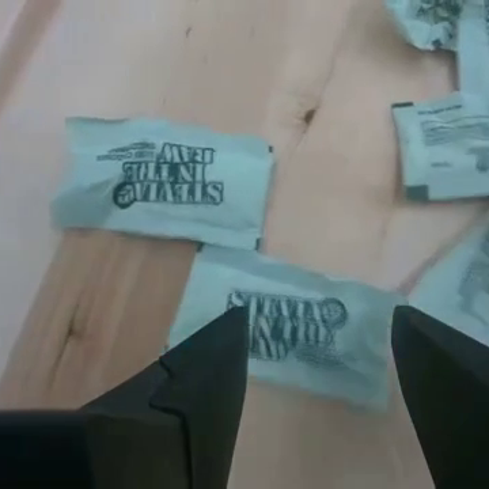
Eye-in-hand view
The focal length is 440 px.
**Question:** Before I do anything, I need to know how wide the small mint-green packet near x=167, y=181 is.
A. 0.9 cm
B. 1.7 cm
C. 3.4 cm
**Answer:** C. 3.4 cm

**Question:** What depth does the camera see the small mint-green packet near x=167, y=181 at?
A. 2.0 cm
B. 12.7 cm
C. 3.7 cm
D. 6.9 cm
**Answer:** B. 12.7 cm

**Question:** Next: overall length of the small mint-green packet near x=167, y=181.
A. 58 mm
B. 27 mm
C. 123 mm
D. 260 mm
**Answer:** A. 58 mm

